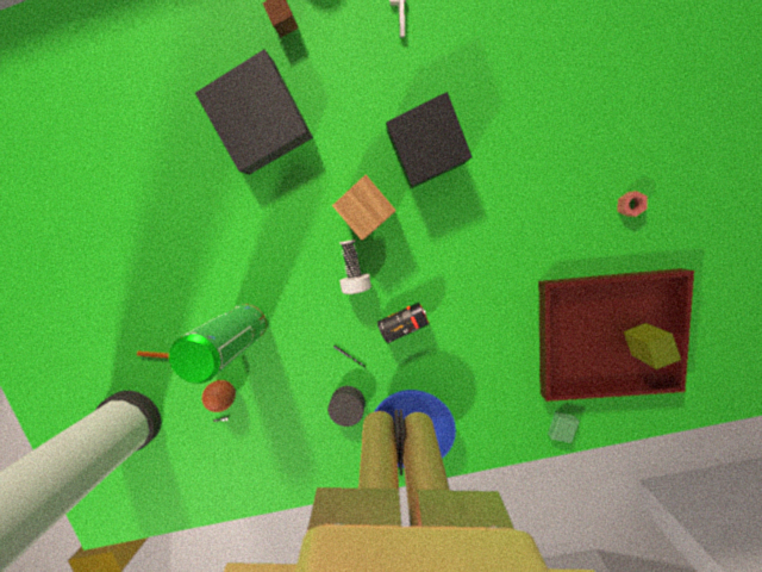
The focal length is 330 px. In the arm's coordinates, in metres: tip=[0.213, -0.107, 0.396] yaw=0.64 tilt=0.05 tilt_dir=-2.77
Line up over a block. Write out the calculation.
Block: pixel (363, 207)
Spot straight below the gripper: (396, 285)
Gap right in the picture ≈ -0.041 m
Gap up in the picture ≈ 0.098 m
Picture right, in the arm's axes = (cos(yaw), sin(yaw)) = (cos(0.64), sin(0.64)) = (0.802, 0.597)
Picture up, in the arm's axes = (-sin(yaw), cos(yaw)) = (-0.597, 0.802)
Move = gap right × picture right + gap up × picture up = -0.041 × (0.802, 0.597) + 0.098 × (-0.597, 0.802) = (-0.091, 0.054) m
Goal = tip + move = (0.213, -0.107) + (-0.091, 0.054) = (0.122, -0.053) m
Distance to move = √((-0.091)² + 0.054²) = 0.106 m
Already lined up (within 0.02 m)? 0.106 ≥ 0.02, so no
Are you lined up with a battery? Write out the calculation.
Battery: pixel (403, 323)
Spot straight below the gripper: (396, 285)
Gap right in the picture ≈ 0.010 m
Gap up in the picture ≈ -0.042 m
Picture right, in the arm's axes = (cos(yaw), sin(yaw)) = (cos(0.64), sin(0.64)) = (0.802, 0.597)
Picture up, in the arm's axes = (-sin(yaw), cos(yaw)) = (-0.597, 0.802)
Move = gap right × picture right + gap up × picture up = 0.010 × (0.802, 0.597) + (-0.042) × (-0.597, 0.802) = (0.033, -0.028) m
Goal = tip + move = (0.213, -0.107) + (0.033, -0.028) = (0.246, -0.135) m
Distance to move = √(0.033² + (-0.028)²) = 0.043 m
Lined up (within 0.02 m)? 0.043 ≥ 0.02, so no
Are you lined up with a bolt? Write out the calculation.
Bolt: pixel (353, 271)
Spot straight below the gripper: (396, 285)
Gap right in the picture ≈ -0.055 m
Gap up in the picture ≈ 0.021 m
Picture right, in the arm's axes = (cos(yaw), sin(yaw)) = (cos(0.64), sin(0.64)) = (0.802, 0.597)
Picture up, in the arm's axes = (-sin(yaw), cos(yaw)) = (-0.597, 0.802)
Move = gap right × picture right + gap up × picture up = -0.055 × (0.802, 0.597) + 0.021 × (-0.597, 0.802) = (-0.057, -0.016) m
Goal = tip + move = (0.213, -0.107) + (-0.057, -0.016) = (0.156, -0.123) m
Distance to move = √((-0.057)² + (-0.016)²) = 0.059 m
Lined up (within 0.02 m)? 0.059 ≥ 0.02, so no
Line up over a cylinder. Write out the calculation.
Cylinder: pixel (347, 405)
Spot straight below the gripper: (396, 285)
Gap right in the picture ≈ -0.062 m
Gap up in the picture ≈ -0.165 m
Picture right, in the arm's axes = (cos(yaw), sin(yaw)) = (cos(0.64), sin(0.64)) = (0.802, 0.597)
Picture up, in the arm's axes = (-sin(yaw), cos(yaw)) = (-0.597, 0.802)
Move = gap right × picture right + gap up × picture up = -0.062 × (0.802, 0.597) + (-0.165) × (-0.597, 0.802) = (0.049, -0.169) m
Goal = tip + move = (0.213, -0.107) + (0.049, -0.169) = (0.262, -0.276) m
Distance to move = √(0.049² + (-0.169)²) = 0.176 m
Already lined up (within 0.02 m)? 0.176 ≥ 0.02, so no
